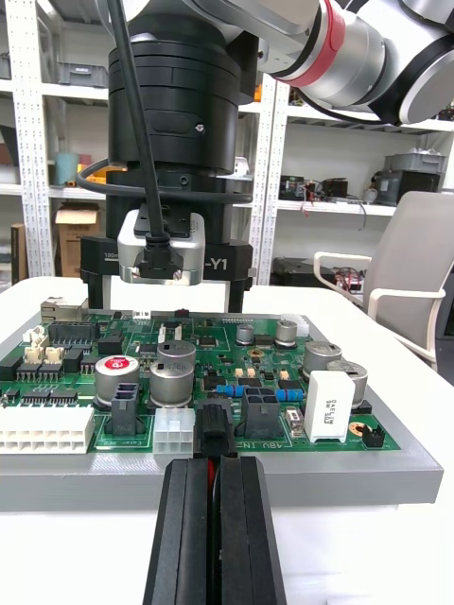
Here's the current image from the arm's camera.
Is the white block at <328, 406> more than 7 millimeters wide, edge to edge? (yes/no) Yes.
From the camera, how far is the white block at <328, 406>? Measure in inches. Close to 5.8 inches.
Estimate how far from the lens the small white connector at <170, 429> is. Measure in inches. Looks like 5.4 inches.
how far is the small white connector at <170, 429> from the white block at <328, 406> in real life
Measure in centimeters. Just about 6.3 centimeters.
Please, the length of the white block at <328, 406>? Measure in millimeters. I make the white block at <328, 406> about 27 millimeters.
